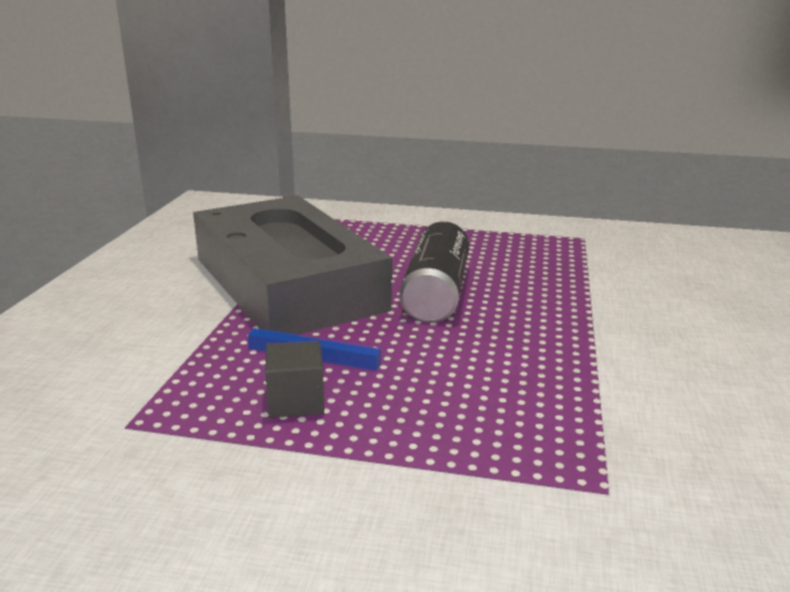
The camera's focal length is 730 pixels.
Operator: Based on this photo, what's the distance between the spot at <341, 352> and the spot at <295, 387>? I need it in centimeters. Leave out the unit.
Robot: 7.9
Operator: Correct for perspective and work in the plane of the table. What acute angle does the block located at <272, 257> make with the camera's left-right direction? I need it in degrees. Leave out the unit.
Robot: 60
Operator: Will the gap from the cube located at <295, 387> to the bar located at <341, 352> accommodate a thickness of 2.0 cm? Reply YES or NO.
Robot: YES
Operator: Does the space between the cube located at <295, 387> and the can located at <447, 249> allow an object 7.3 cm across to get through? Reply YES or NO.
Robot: YES
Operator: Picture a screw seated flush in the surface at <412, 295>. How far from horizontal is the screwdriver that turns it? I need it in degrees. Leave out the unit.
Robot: 0
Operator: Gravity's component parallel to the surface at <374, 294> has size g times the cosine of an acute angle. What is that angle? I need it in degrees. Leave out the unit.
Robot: 0
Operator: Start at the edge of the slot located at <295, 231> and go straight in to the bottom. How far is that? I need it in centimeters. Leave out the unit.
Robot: 1.5
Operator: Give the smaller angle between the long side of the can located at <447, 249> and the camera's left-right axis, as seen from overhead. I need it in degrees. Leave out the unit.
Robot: 80
